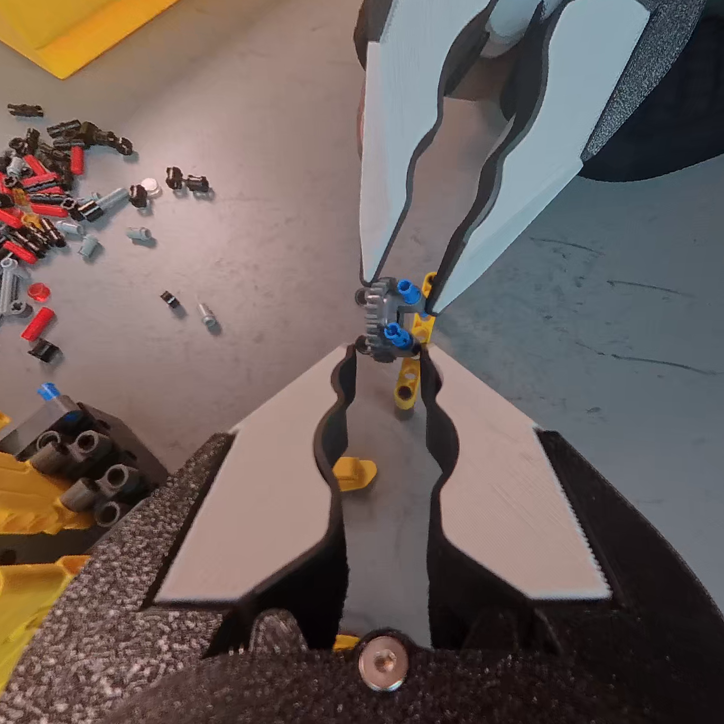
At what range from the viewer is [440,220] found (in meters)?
0.209

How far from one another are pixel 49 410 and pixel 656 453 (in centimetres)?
21.8

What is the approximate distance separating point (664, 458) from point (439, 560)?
133 millimetres

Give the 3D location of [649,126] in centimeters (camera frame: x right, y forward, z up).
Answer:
(13.7, 19.7, 10.9)

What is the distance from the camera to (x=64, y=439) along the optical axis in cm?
14.5

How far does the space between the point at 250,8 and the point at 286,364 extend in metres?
0.239

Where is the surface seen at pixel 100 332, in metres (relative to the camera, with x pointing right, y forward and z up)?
(-0.112, 0.199, 0.011)

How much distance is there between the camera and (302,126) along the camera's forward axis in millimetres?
241

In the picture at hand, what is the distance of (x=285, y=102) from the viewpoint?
249 millimetres

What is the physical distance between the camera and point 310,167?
0.229 m

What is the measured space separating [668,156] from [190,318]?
0.775 feet

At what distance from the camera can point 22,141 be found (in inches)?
9.51

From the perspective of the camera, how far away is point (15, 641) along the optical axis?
10.2 cm

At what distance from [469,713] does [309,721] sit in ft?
0.058

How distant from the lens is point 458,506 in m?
0.075

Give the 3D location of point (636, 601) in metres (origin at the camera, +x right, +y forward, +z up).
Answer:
(0.041, 0.057, -0.036)

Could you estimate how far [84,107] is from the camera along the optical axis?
0.844ft
